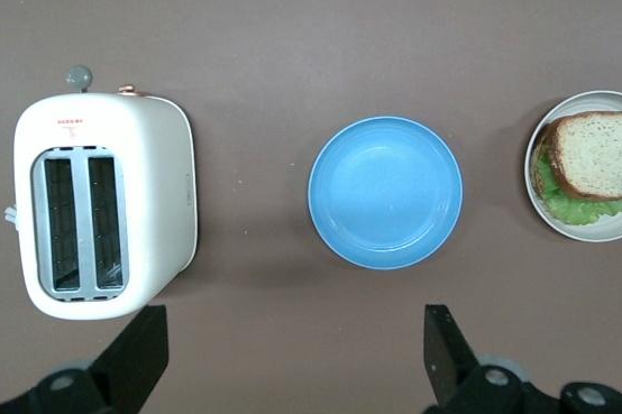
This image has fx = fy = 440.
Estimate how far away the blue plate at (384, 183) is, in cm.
57.2
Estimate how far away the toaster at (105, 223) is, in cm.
42.6
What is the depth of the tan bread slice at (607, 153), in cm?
53.0
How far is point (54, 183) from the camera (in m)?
0.432
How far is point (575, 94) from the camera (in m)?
0.581
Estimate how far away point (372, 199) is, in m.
0.578
